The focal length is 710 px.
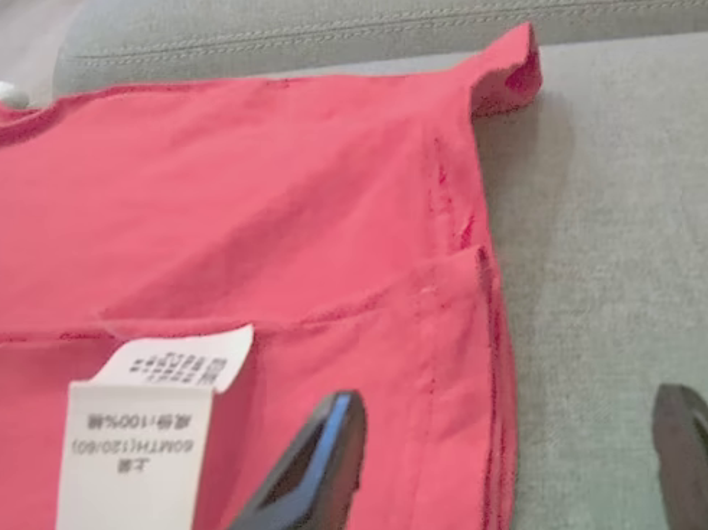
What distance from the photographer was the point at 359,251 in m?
0.18

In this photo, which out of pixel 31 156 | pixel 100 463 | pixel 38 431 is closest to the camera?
pixel 100 463

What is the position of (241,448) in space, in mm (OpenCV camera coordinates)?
(-22, 36, 144)

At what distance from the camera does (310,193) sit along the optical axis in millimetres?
207

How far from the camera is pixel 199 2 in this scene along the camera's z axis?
521mm

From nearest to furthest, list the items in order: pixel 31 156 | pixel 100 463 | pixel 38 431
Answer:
pixel 100 463, pixel 38 431, pixel 31 156

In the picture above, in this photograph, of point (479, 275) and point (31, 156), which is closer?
point (479, 275)

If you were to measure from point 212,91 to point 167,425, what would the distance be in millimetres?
189

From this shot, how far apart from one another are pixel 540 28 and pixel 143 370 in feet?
1.22

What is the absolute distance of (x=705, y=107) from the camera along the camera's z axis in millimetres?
228

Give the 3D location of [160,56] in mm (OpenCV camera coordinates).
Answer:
(-121, -133, 512)

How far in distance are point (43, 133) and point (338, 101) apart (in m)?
0.12

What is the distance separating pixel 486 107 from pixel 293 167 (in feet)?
0.23

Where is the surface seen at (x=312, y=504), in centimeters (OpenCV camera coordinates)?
(-0.5, 2.8, 8.3)

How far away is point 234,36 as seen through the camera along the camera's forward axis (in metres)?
0.50

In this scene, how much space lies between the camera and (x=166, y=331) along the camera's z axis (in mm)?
175

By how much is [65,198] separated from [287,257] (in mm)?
97

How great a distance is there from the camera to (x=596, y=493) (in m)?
0.12

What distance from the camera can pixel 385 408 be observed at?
14.0 centimetres

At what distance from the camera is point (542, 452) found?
13.4cm

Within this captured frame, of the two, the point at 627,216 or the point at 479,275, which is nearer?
the point at 479,275

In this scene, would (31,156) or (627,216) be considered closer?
(627,216)

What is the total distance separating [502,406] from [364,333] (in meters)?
0.04
